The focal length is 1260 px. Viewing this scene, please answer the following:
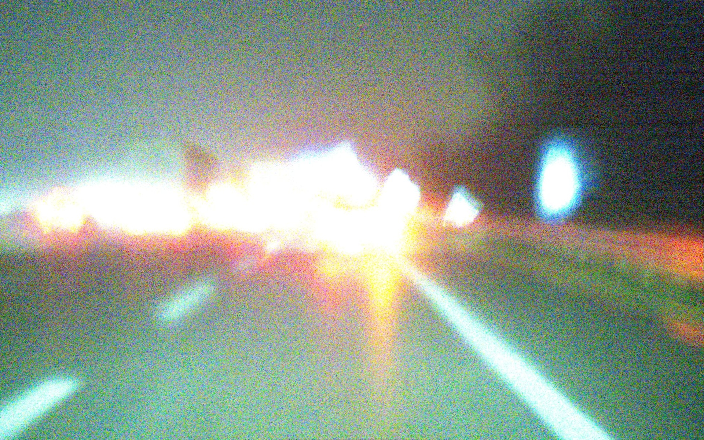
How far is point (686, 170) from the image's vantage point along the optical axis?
3684cm

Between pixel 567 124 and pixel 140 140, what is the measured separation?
21.7m

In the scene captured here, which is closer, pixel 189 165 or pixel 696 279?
pixel 696 279

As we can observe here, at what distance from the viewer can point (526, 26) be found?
1472 inches

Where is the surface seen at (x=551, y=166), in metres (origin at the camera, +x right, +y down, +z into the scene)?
(6.04, -1.46, 37.58)

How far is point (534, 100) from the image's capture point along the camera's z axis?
3753 centimetres

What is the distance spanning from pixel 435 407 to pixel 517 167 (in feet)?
94.9

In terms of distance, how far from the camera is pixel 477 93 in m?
37.8

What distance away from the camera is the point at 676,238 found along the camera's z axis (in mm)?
36946

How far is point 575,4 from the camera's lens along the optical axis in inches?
1457

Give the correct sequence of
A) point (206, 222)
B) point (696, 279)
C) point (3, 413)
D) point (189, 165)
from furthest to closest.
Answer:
point (206, 222)
point (189, 165)
point (696, 279)
point (3, 413)

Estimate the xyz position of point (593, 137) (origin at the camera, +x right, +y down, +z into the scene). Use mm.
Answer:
(7252, -2304, 37388)

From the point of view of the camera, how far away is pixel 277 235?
56.4 m

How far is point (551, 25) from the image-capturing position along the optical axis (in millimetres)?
37311

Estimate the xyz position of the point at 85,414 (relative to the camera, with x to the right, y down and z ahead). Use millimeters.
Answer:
(-1881, 1410, 8957)

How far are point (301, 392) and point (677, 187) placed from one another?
28.7m

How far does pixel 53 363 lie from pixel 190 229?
4192 cm

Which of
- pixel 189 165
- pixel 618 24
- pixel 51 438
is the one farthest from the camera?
pixel 189 165

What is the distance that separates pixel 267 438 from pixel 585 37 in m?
30.7

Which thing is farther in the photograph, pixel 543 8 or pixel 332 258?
pixel 543 8

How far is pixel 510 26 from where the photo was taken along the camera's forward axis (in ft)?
123

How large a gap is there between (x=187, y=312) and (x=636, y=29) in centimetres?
2512

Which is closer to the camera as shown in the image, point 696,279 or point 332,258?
point 696,279
